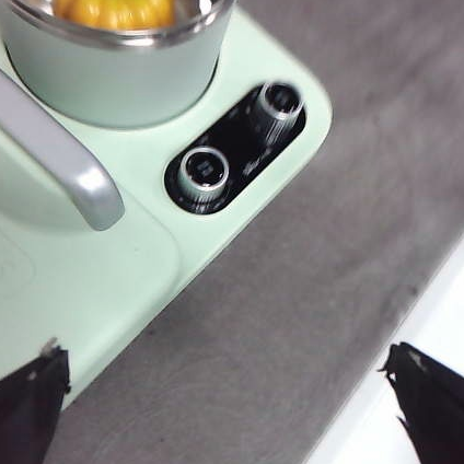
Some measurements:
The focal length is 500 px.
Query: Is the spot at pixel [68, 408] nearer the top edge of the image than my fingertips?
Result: No.
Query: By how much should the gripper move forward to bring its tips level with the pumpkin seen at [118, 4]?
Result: About 23.7 centimetres.
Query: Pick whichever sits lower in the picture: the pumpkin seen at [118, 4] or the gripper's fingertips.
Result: The gripper's fingertips are lower in the picture.
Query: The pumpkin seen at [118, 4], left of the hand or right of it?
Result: Left, I think.
